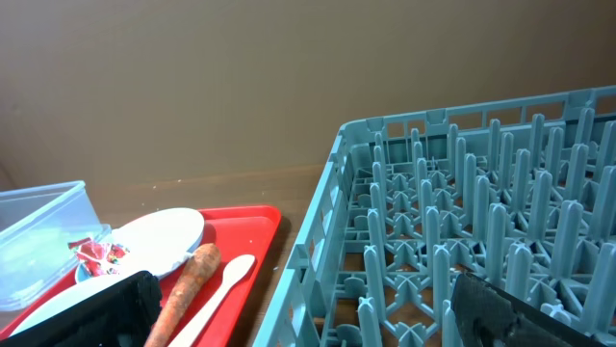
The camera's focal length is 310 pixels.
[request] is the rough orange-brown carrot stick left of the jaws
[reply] yes
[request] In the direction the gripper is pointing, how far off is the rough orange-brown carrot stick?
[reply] 22.6 cm
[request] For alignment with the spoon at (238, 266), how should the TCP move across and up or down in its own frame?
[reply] left by 8.6 cm, then down by 20.1 cm
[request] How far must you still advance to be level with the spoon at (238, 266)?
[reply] 23.8 cm
